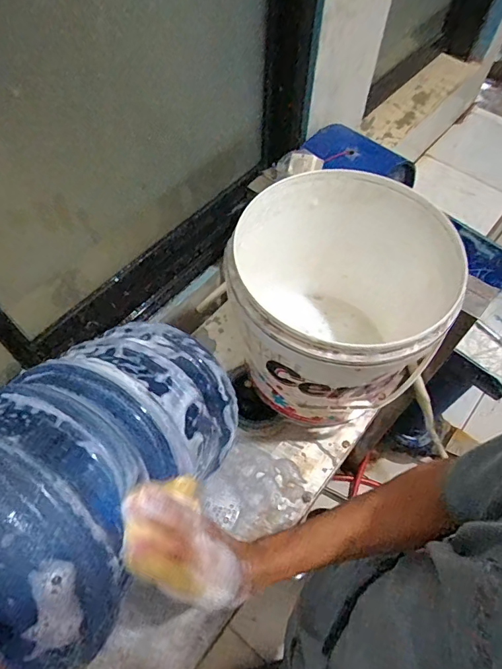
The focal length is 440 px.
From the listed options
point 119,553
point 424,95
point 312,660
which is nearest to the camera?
point 119,553

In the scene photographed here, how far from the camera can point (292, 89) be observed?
86.2 cm

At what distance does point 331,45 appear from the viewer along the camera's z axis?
89.5 cm

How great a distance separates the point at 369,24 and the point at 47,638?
104.1cm

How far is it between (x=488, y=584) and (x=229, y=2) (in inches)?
32.47

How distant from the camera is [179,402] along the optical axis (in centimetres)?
52.6

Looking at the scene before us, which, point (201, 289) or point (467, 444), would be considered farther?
point (467, 444)

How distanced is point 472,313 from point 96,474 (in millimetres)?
567

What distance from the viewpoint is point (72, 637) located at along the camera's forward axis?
1.130ft

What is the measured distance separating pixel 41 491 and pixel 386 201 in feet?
1.928

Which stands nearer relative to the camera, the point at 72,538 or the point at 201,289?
the point at 72,538

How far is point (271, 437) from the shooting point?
2.535ft

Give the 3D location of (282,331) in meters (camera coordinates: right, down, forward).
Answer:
(0.037, -0.004, 0.522)

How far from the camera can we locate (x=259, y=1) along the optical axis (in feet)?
2.304

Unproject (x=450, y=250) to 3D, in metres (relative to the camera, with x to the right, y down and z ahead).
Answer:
(0.277, -0.117, 0.613)

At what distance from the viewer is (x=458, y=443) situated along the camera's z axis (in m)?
1.414

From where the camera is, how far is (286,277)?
844mm

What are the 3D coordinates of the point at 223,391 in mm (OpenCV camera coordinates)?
(-38, 78, 605)

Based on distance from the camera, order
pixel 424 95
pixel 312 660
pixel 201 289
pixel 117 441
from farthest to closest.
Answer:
pixel 424 95, pixel 201 289, pixel 312 660, pixel 117 441

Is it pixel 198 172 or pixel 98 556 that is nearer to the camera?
pixel 98 556

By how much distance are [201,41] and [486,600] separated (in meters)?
0.863

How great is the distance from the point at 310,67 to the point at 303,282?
404mm

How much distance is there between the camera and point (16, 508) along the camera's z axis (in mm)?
331
